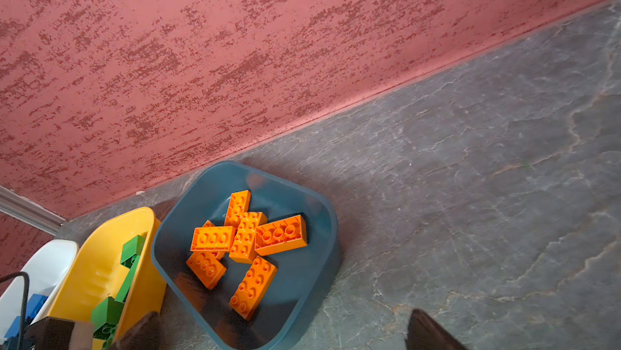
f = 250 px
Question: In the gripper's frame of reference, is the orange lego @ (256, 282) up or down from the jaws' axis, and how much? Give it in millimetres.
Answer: down by 143

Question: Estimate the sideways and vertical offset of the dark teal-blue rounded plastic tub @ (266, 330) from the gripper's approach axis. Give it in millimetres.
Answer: left by 13 and down by 170

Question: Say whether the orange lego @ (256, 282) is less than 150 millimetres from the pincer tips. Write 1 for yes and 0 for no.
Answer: 0

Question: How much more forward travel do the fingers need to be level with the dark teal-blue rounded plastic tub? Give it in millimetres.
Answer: 116

